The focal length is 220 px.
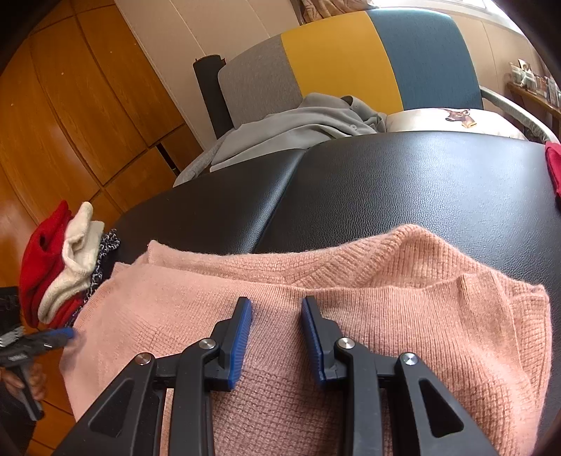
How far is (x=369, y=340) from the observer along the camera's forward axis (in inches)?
3.74

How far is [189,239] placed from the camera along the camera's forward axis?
0.308 metres

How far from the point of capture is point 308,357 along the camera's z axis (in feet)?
0.315

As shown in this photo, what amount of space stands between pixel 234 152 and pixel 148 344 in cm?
73.5

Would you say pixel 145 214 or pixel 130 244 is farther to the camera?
pixel 145 214

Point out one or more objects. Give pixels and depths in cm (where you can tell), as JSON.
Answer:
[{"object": "slick black bench", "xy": [385, 182], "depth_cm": 21.4}, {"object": "red cloth", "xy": [554, 168]}]

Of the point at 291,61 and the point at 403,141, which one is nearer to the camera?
the point at 403,141

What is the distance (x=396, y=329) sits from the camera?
95mm

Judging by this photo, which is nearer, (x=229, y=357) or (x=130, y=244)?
(x=229, y=357)

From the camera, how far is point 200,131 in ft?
4.407

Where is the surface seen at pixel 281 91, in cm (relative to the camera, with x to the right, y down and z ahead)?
(2.5, -64.4, 73.7)

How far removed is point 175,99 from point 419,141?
157.5cm

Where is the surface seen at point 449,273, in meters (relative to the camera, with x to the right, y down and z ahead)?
(0.116, 0.019, 0.109)

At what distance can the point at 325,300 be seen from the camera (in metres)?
0.123

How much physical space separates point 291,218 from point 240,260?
0.091 metres

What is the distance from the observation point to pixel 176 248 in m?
0.307

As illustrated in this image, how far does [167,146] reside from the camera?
1.165 meters

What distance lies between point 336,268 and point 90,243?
1.698 feet
